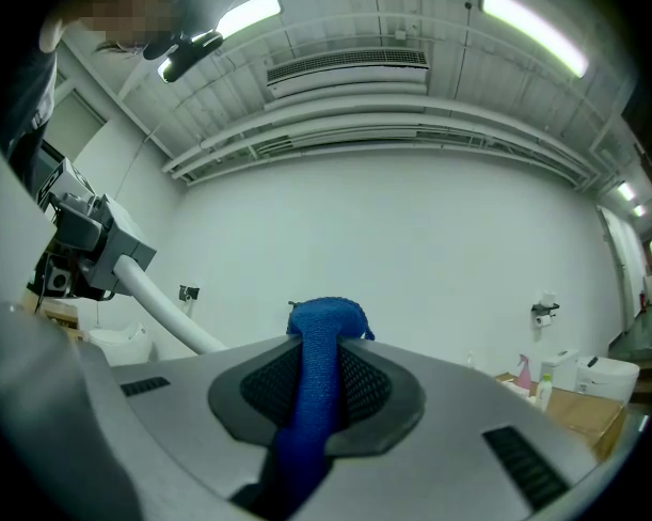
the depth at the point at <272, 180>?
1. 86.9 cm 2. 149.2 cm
2. 149.2 cm
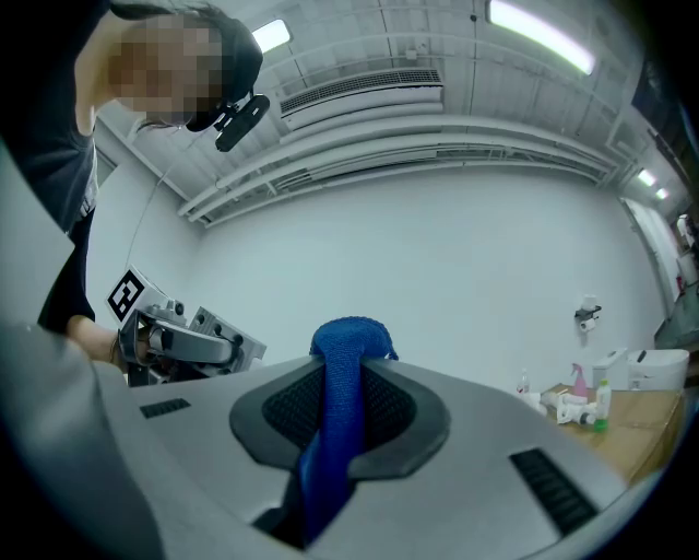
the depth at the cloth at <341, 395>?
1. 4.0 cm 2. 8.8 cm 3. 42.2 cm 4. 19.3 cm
2. 8.8 cm
